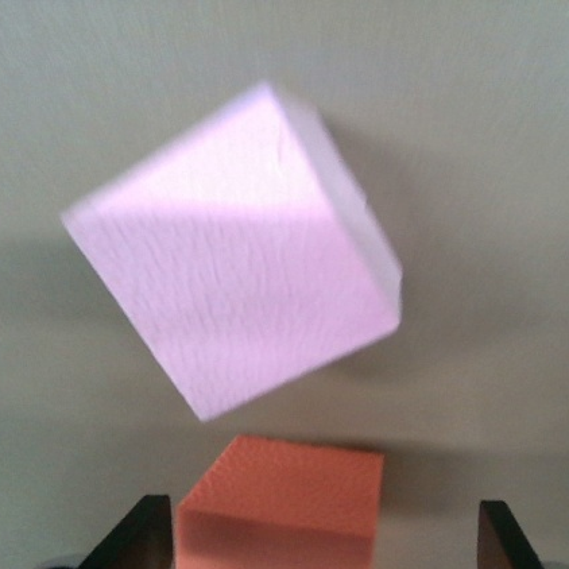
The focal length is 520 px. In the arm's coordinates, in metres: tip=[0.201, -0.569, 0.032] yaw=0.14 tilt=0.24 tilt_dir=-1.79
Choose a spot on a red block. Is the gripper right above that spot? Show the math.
Red block: pixel (282, 538)
Going straight down, the gripper lands at: (326, 526)
Gap right in the picture ≈ -0.009 m
Gap up in the picture ≈ 0.008 m, ignoring height (the point only appears below the landing spot because of the viewpoint)
Picture right, in the arm's axes = (cos(yaw), sin(yaw)) = (cos(0.14), sin(0.14)) = (0.990, 0.140)
Picture up, in the arm's axes = (-sin(yaw), cos(yaw)) = (-0.140, 0.990)
Move = gap right × picture right + gap up × picture up = -0.009 × (0.990, 0.140) + 0.008 × (-0.140, 0.990) = (-0.010, 0.007) m
Target = tip + move = (0.201, -0.569) + (-0.010, 0.007) = (0.191, -0.562) m
Length of the move = √((-0.010)² + 0.007²) = 0.012 m
Lined up (within 0.02 m)? 0.012 < 0.02, so yes
